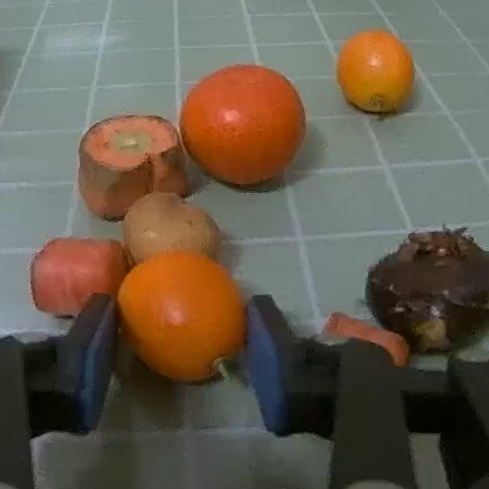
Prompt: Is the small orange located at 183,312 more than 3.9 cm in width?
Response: nope

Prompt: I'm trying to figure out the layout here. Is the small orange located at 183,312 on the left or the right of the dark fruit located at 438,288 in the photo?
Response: left

